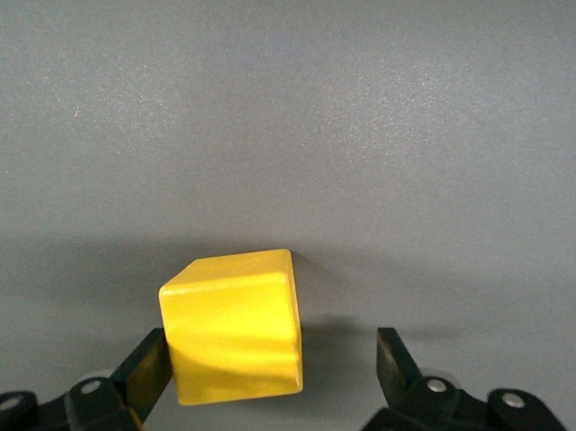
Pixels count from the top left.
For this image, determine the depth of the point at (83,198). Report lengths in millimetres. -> 180 millimetres
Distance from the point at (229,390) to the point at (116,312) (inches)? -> 3.5 inches
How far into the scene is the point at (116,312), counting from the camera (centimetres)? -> 18.4 centimetres
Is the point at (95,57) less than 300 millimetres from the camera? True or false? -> True
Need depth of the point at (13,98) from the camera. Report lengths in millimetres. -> 176 millimetres
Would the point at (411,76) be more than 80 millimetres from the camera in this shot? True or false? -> True
